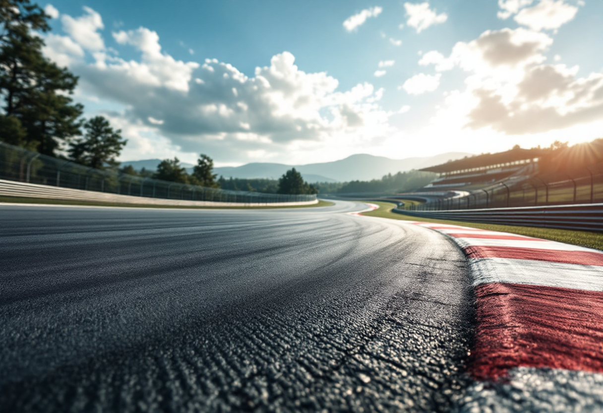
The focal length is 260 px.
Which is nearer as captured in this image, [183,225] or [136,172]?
[183,225]

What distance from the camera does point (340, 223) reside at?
959 cm

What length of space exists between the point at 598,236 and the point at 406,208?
1240 inches

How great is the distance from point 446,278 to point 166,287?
2570mm

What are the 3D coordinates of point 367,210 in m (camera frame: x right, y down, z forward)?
(9.44, 0.60, 36.94)

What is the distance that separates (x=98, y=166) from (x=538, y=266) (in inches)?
1772

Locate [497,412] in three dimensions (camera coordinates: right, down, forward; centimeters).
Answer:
(60, 63, 79)

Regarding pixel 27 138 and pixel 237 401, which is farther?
pixel 27 138

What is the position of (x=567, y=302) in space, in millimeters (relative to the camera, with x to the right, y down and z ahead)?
(1834, 662, 1786)

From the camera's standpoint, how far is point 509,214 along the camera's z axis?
40.7 ft

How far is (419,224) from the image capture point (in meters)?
10.3

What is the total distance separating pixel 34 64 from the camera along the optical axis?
2384cm

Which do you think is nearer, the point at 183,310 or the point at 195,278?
the point at 183,310

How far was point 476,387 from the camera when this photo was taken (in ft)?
2.99

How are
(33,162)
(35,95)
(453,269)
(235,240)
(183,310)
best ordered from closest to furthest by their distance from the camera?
(183,310)
(453,269)
(235,240)
(33,162)
(35,95)

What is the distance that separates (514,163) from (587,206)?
64492mm

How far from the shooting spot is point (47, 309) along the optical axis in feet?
5.01

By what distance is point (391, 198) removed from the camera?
67312mm

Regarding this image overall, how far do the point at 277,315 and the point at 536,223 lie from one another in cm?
1271

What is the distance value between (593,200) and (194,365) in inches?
676

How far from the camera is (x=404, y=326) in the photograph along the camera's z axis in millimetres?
1476

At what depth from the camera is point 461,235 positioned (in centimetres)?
623

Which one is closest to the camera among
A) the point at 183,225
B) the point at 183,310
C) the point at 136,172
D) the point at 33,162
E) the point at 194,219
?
the point at 183,310
